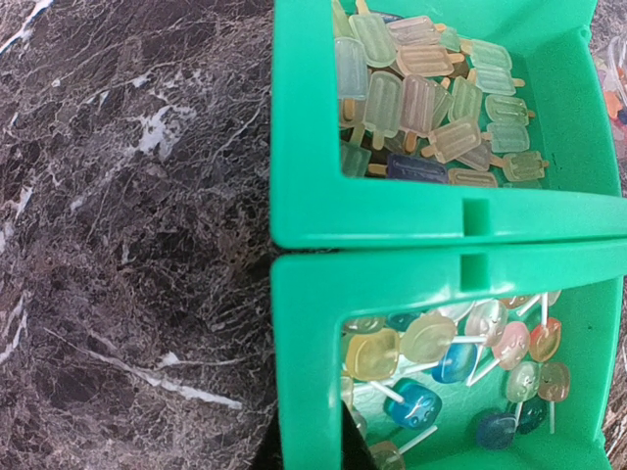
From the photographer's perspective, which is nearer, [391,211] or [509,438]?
[391,211]

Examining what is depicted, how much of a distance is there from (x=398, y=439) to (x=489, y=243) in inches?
4.52

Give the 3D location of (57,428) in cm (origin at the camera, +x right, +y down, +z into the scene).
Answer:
(-14.7, 11.4, 13.8)

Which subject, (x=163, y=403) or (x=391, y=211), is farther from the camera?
(x=163, y=403)

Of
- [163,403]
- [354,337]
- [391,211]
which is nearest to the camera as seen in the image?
[391,211]

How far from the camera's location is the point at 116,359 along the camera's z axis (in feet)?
0.476

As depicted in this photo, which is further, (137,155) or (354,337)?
(137,155)

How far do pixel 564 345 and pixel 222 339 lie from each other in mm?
178

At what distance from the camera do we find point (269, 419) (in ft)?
0.492

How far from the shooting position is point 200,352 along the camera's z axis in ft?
0.490

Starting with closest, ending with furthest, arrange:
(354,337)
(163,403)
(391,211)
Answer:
(391,211) < (354,337) < (163,403)

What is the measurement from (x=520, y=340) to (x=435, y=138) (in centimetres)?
10.6

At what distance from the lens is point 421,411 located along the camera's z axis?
12.5cm

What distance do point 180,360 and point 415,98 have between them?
161 millimetres

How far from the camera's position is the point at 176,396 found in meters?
0.147

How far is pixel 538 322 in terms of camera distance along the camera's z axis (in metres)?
0.140

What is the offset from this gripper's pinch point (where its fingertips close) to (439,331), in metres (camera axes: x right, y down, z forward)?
(0.051, -0.016, 0.032)

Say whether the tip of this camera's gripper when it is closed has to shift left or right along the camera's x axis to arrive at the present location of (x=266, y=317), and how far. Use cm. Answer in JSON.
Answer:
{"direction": "left", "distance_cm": 2.0}

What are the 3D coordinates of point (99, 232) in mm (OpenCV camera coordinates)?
(-104, -2, 148)

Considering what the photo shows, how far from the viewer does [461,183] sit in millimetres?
133

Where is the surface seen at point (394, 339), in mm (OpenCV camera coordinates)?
(35, 40, 124)

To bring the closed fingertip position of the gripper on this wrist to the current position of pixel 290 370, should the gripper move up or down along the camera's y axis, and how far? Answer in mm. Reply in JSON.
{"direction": "up", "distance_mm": 32}

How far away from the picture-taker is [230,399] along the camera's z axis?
149 millimetres

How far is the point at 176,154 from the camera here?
15.3cm

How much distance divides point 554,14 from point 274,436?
0.719 feet

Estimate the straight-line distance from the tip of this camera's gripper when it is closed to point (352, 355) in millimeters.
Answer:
33

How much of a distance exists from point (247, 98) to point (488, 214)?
0.448 feet
